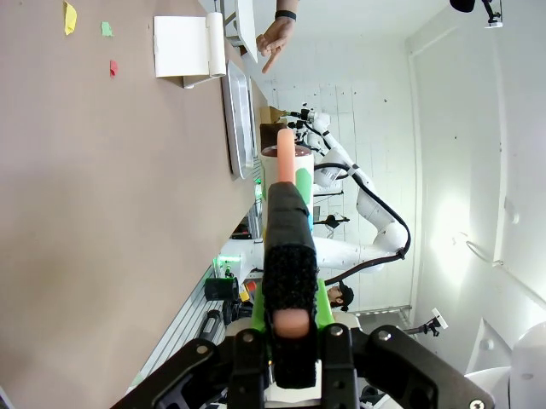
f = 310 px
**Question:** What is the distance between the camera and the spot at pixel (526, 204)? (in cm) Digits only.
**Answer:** 181.2

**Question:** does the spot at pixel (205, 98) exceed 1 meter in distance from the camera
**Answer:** no

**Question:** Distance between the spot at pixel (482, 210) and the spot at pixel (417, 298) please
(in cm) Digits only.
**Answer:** 235.3

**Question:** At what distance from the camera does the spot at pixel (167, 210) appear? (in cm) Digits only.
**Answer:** 44.3

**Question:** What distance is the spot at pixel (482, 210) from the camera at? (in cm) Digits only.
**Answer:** 249.6

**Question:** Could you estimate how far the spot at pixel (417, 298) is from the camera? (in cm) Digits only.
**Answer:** 442.4

